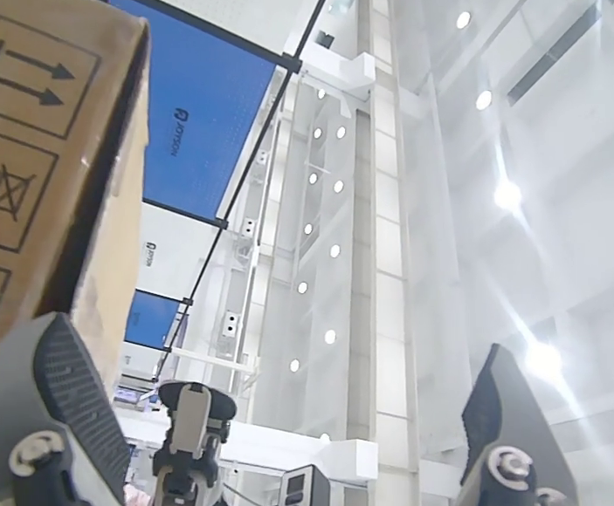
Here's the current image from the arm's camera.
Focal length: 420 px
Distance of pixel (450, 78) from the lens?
The camera is 6.64 meters from pixel (450, 78).
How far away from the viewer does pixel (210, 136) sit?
It's 2.85 meters away.
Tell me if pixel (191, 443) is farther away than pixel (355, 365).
No
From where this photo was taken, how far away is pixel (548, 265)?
About 4.54 meters.
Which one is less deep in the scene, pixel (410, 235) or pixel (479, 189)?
Pixel (479, 189) is the nearer one.
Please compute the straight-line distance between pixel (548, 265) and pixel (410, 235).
My estimate is 2.30 meters.
